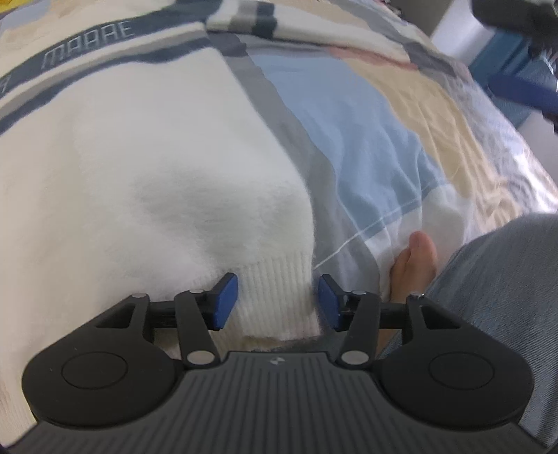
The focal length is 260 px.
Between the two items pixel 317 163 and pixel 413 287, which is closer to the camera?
pixel 413 287

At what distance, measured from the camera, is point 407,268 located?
7.50 inches

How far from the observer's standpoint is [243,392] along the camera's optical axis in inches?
1.89

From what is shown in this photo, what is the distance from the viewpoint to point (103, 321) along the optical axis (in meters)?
0.07

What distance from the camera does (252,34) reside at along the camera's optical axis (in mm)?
324

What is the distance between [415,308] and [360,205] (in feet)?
0.45

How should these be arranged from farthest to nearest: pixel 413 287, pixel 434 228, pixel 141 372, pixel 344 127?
pixel 344 127, pixel 434 228, pixel 413 287, pixel 141 372

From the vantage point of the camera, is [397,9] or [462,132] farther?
[397,9]

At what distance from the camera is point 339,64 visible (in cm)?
34.9

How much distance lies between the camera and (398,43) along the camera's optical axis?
0.51 meters

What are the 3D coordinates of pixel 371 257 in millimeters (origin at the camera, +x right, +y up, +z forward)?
(73, -30, 196)

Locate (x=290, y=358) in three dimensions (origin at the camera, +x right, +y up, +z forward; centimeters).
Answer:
(0.3, -3.6, 6.0)

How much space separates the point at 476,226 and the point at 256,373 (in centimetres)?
28.4

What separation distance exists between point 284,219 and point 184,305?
8.9cm

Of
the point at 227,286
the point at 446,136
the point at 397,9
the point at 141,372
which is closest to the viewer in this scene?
the point at 141,372

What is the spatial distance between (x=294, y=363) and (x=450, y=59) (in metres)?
0.90

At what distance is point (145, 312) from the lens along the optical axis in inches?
3.13

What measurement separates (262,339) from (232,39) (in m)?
0.37

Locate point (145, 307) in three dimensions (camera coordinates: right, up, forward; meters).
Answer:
(-0.049, -0.033, 0.082)

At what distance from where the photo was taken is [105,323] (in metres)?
0.07

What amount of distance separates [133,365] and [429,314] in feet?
0.32

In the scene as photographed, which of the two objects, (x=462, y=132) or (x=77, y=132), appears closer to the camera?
(x=77, y=132)

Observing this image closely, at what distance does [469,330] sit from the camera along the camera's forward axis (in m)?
0.06
